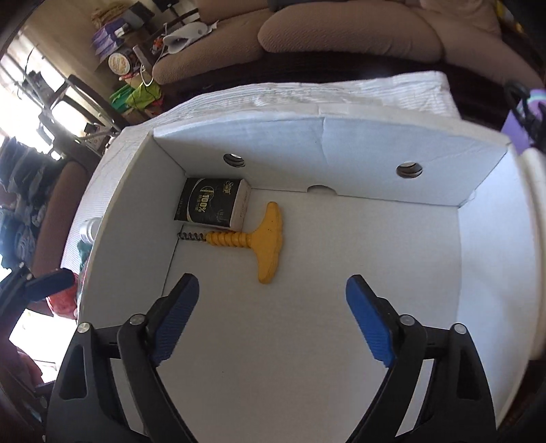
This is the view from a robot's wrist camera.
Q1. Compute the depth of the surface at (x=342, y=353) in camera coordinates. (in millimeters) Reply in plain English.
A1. The depth of the surface at (x=342, y=353) is 137mm.

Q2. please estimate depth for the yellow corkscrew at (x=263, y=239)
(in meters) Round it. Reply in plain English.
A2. The z-distance from the camera to the yellow corkscrew at (x=263, y=239) is 0.18m.

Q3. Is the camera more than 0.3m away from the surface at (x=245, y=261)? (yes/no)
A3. no

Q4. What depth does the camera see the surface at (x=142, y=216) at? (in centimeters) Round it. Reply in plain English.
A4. Along the camera's viewing axis, the surface at (x=142, y=216) is 15cm out.

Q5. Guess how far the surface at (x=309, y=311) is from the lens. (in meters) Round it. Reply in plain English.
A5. From the lens, the surface at (x=309, y=311) is about 0.16m away.

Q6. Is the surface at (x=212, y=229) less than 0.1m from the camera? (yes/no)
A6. no

